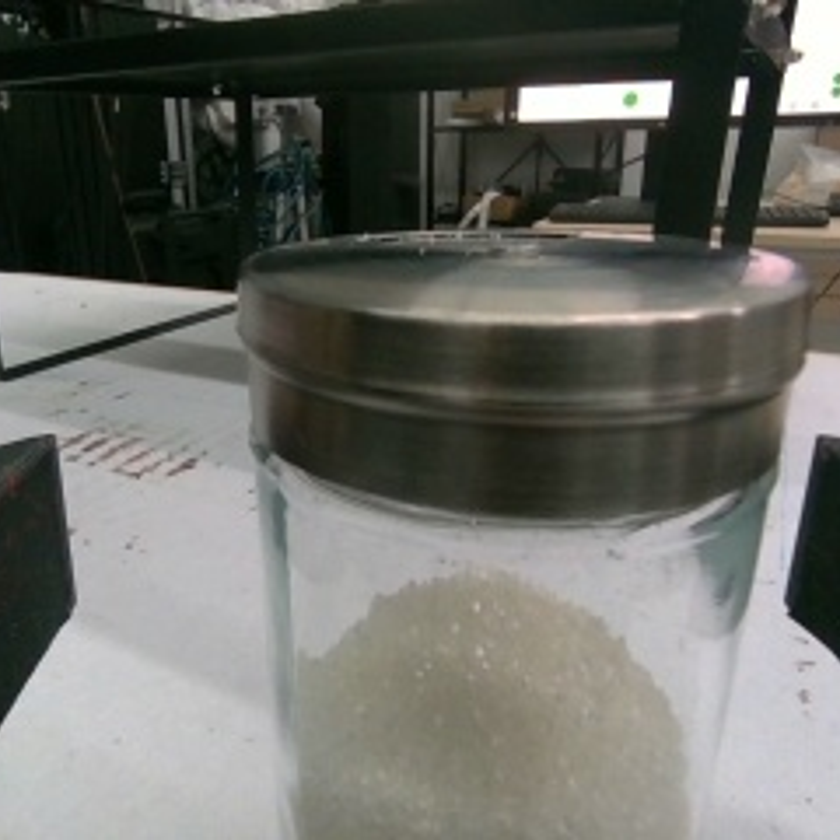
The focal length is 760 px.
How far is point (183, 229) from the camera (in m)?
2.057
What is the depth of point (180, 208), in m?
2.507
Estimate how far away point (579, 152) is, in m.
2.877
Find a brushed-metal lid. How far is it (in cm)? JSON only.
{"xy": [509, 376], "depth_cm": 4.9}
